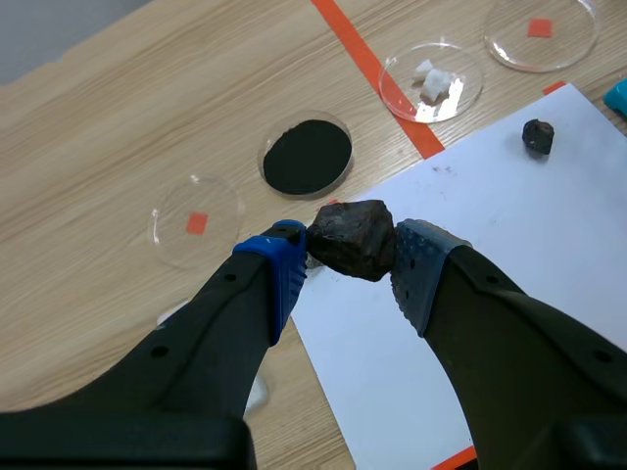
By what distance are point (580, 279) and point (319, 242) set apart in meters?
0.229

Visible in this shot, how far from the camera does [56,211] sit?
411mm

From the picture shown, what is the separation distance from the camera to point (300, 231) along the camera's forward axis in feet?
0.447

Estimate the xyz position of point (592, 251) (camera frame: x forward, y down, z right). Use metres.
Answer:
(0.276, 0.007, 0.199)

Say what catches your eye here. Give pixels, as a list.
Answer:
- white paper (490, 255)

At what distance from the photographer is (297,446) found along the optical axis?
0.277m

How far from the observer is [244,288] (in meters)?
0.100

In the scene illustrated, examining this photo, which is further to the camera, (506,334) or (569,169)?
(569,169)

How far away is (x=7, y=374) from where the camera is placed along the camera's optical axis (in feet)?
1.163

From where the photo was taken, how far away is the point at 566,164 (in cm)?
30.2

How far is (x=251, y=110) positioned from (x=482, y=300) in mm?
352

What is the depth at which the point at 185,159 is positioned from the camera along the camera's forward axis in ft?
1.289

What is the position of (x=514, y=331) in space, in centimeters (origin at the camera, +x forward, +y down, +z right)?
(8.5, 2.0, 4.4)

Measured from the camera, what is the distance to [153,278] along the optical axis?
0.353 meters

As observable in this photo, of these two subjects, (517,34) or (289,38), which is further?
(289,38)

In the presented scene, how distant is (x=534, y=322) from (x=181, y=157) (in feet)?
1.245

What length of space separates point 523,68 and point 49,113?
1.736 feet

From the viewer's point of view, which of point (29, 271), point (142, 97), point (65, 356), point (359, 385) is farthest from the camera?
point (142, 97)
